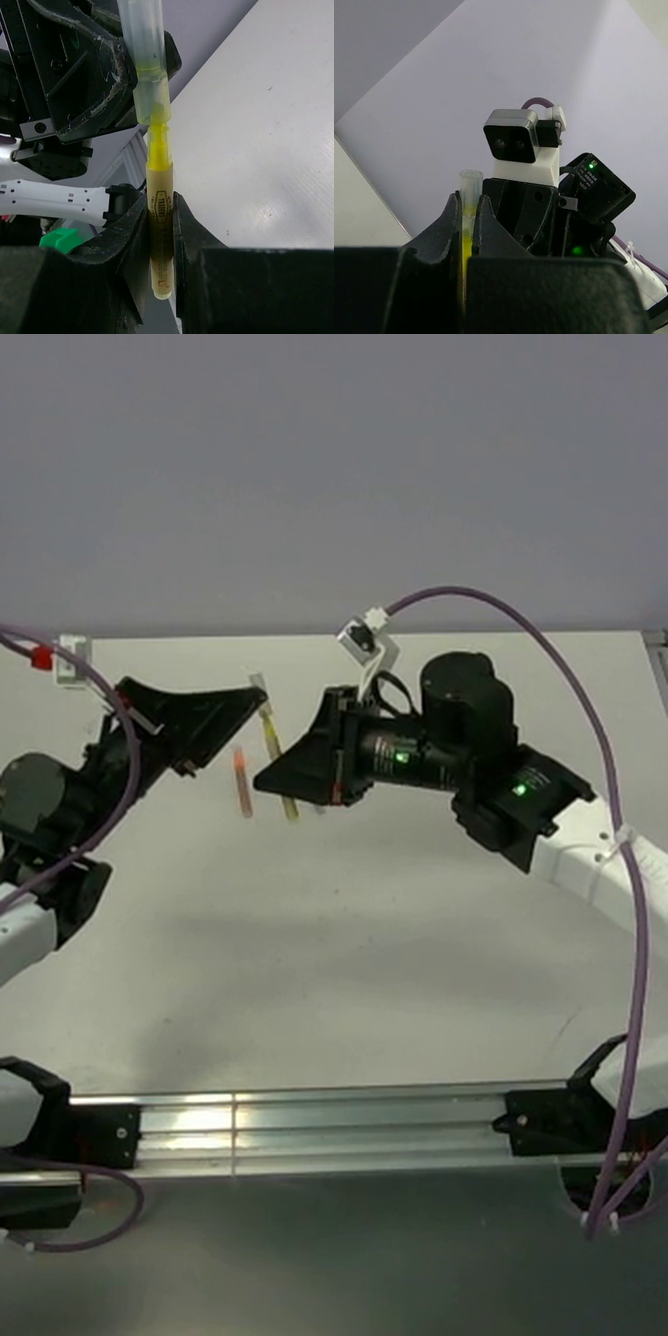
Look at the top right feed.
Q: distance between the cap near (470, 182) and the spot at pixel (490, 51) (millimetres)? Return JSON. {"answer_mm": 711}
Q: distance between the spot at pixel (620, 202) and the spot at pixel (667, 251) (millimetres)? Return JSON. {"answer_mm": 614}
Q: distance between the spot at pixel (603, 169) and the spot at pixel (591, 248) (millimetres)? Return JSON. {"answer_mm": 94}
Q: distance between the spot at pixel (460, 137) and the spot at pixel (354, 52) (millimetres)? Return JSON. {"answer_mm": 342}
Of the cap near (470, 182) and the spot at pixel (620, 202), which has the smaller depth? Return JSON. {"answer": "cap near (470, 182)"}
